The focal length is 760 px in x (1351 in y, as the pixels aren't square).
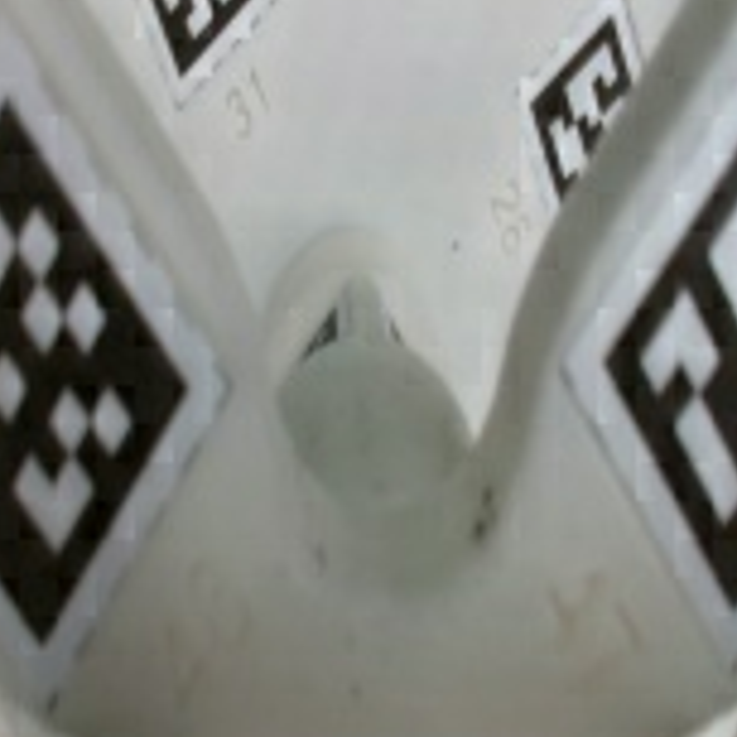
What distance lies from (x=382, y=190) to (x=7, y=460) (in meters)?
0.110

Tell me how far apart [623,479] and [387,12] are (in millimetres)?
107

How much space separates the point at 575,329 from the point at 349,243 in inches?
4.08

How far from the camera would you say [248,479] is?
0.211ft

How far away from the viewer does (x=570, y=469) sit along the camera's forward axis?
0.064m

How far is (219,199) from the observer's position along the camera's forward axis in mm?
161

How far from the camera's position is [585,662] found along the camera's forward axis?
0.067 m

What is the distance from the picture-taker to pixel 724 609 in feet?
0.216

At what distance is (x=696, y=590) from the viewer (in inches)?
2.58

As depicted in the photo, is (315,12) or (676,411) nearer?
(676,411)

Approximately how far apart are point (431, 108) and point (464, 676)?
0.105 m

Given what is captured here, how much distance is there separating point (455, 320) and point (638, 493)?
106 millimetres

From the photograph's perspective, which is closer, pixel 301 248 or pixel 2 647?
pixel 2 647

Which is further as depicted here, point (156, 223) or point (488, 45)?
point (488, 45)

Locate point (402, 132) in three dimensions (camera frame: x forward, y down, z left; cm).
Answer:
(16.2, -2.8, -0.7)

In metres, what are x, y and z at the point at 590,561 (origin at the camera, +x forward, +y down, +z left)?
(0.065, 0.009, -0.019)

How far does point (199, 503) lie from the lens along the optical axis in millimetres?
64

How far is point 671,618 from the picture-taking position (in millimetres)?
66

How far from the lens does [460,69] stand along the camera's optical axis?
16.2 centimetres

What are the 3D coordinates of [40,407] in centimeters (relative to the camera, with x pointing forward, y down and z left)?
(6.2, 0.2, 2.7)

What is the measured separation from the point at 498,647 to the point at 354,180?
0.340 feet
